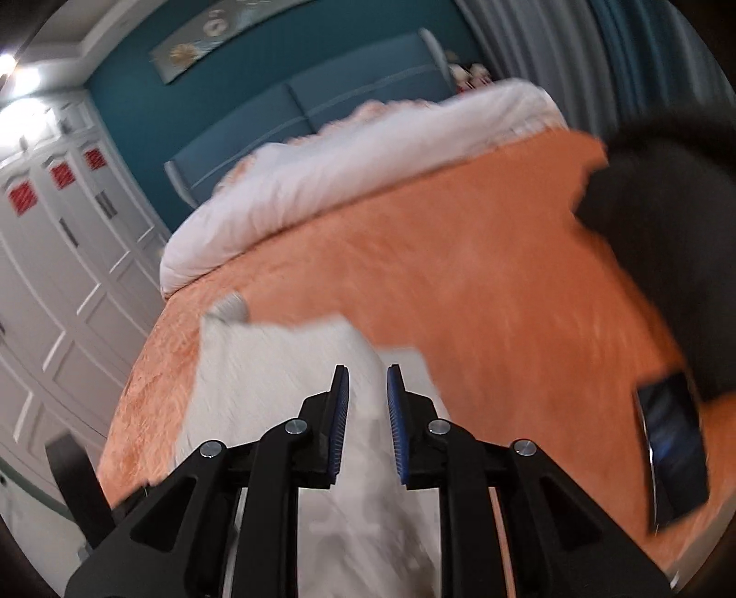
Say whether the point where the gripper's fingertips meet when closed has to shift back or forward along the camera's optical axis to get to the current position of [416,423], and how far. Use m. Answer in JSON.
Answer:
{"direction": "back", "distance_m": 0.047}

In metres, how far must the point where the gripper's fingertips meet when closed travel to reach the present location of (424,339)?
0.233

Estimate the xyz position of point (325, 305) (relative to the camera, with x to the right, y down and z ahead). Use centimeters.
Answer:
(-7.4, 1.1, 49.6)

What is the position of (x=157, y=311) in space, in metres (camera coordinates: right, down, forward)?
(-1.425, 0.082, 1.528)

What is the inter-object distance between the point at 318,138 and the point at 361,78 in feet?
1.929

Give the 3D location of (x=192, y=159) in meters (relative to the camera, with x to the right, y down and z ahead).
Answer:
(-1.158, -0.925, 1.435)

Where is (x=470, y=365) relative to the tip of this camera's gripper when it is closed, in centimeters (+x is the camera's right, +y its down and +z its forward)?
(11.4, 3.7, 16.4)

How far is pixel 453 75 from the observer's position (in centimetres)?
134.1

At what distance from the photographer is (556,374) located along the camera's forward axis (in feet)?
0.768

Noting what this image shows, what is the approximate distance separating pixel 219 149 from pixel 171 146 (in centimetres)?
46.7

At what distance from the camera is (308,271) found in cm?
61.7

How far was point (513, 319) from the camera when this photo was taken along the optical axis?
0.310 m

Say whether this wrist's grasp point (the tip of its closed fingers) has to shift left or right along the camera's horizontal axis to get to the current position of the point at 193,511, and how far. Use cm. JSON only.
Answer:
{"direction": "left", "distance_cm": 4.1}

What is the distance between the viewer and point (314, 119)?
4.664ft

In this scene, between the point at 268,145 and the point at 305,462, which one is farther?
the point at 268,145

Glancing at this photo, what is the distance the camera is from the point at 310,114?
141.0 centimetres

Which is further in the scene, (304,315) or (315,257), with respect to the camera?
(315,257)

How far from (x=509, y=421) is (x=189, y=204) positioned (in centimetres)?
203.8

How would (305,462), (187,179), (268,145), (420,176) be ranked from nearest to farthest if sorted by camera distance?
(305,462) → (420,176) → (268,145) → (187,179)

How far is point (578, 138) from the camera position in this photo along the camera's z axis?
0.596 m

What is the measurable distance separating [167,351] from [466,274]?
0.810m

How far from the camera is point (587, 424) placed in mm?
182

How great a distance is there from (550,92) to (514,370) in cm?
148.8

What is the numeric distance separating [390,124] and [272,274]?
584 millimetres

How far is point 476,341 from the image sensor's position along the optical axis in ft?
1.026

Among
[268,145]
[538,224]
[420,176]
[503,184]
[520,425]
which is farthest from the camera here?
[268,145]
